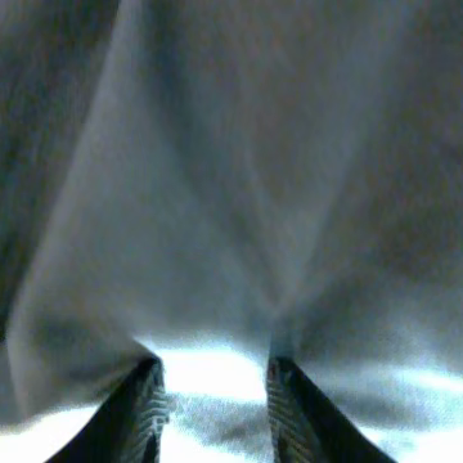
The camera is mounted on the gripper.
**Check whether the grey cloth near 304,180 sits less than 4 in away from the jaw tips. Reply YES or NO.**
YES.

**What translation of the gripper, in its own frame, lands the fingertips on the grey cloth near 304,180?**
Right by 0.7 in / up by 1.7 in / forward by 0.4 in.

